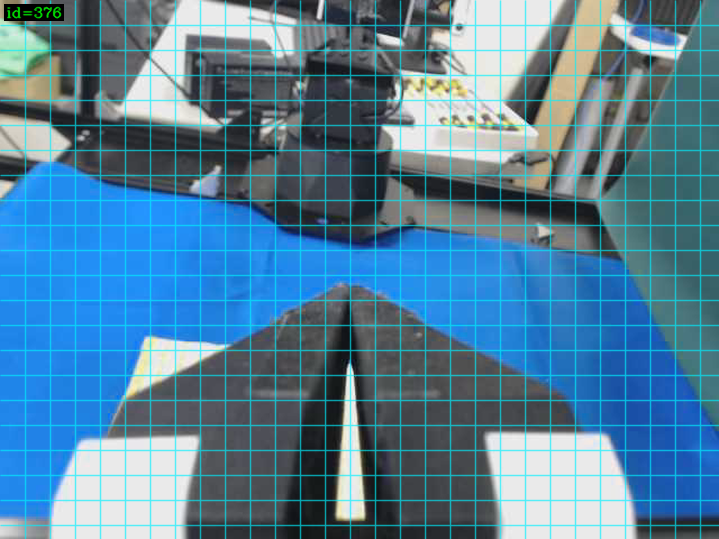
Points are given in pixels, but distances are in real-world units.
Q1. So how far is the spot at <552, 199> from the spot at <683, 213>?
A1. Somewhere around 12.2 inches.

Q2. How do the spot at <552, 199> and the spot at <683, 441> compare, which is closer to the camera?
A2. Closer: the spot at <683, 441>

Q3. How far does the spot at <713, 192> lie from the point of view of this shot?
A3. 22.6 inches, roughly.

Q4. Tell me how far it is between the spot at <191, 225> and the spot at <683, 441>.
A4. ~19.2 inches

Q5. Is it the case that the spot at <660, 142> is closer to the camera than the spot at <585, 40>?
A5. yes

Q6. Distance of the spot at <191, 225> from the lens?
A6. Its depth is about 29.0 inches.

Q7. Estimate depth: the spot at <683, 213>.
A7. I'd say 24.3 inches.

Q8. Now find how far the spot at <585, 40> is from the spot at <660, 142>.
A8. 84.6 inches or so.

